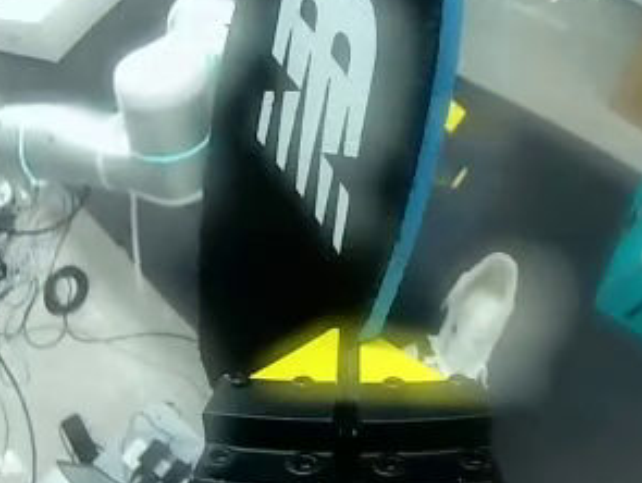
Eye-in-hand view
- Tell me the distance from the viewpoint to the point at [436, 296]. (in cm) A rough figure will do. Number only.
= 66
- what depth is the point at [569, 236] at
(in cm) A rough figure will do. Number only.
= 69
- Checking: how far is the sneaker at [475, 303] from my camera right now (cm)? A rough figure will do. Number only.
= 60
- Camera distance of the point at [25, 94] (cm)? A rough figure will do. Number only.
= 96
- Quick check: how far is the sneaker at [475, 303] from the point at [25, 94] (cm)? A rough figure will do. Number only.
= 112
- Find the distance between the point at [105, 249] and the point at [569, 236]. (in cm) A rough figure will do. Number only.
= 154
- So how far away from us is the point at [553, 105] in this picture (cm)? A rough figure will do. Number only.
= 186
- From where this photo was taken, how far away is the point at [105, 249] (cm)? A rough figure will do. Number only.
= 162
